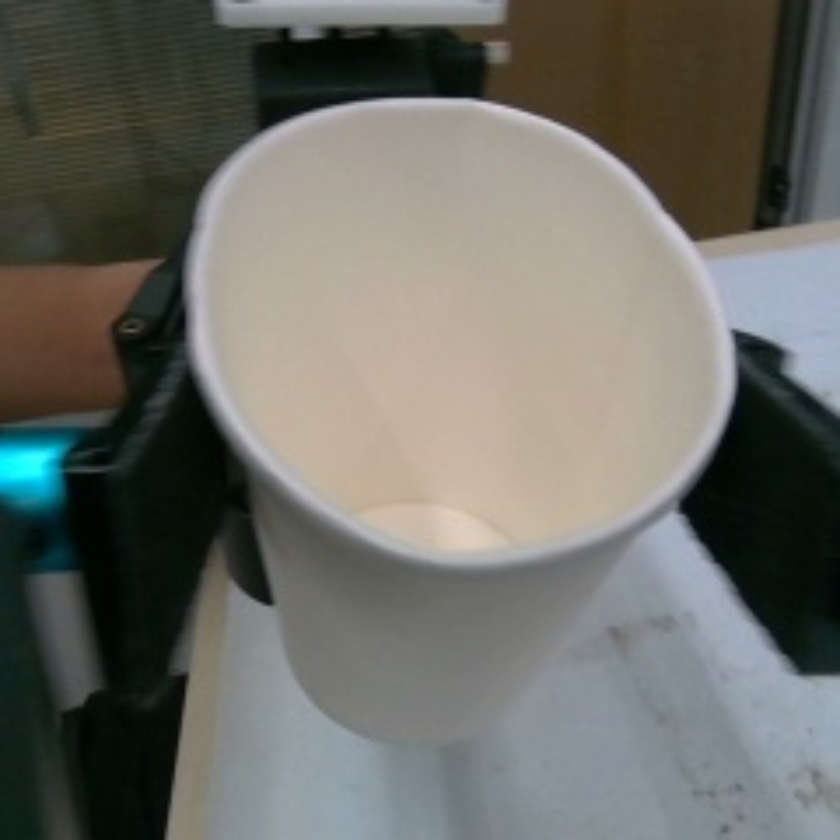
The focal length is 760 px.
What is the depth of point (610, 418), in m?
0.124
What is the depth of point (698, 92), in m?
1.763
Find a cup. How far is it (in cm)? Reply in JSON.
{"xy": [456, 334], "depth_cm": 15.7}
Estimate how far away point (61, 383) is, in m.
0.354
